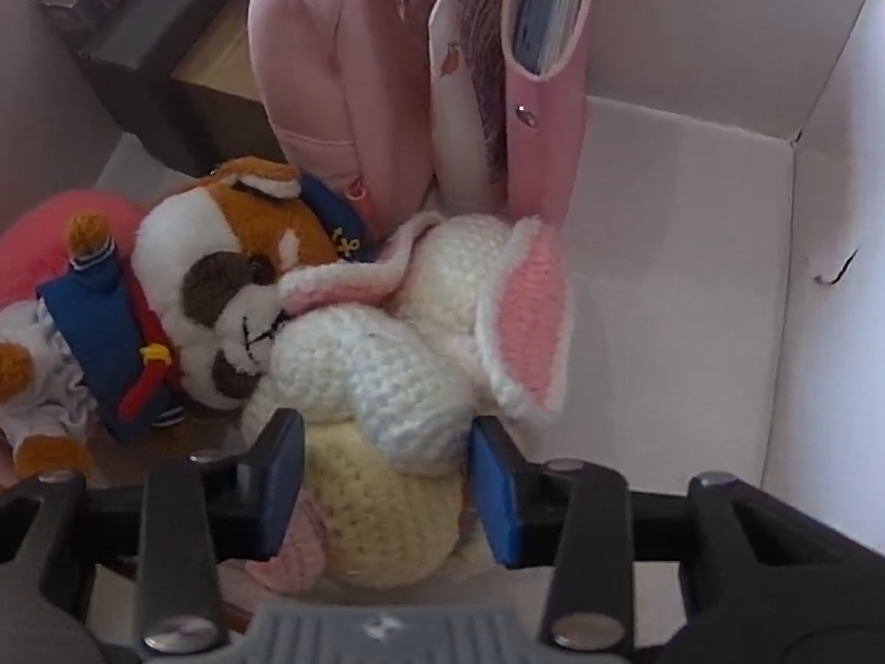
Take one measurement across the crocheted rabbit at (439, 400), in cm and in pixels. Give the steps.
Real span ~ 7.3 cm
Edge pixels: (246, 408), (563, 395)
Span in the image = sqrt((563 - 246)**2 + (408 - 395)**2) = 317 px
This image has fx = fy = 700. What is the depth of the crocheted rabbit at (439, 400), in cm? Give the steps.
Distance from the camera = focal length * real span / span in the image = 700 * 7.3 / 317 = 16.1 cm
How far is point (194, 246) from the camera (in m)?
0.183
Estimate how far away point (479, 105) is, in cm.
19.5
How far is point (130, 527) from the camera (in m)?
0.083
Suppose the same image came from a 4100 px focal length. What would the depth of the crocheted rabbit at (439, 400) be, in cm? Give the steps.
Distance from the camera = focal length * real span / span in the image = 4100 * 7.3 / 317 = 94.4 cm
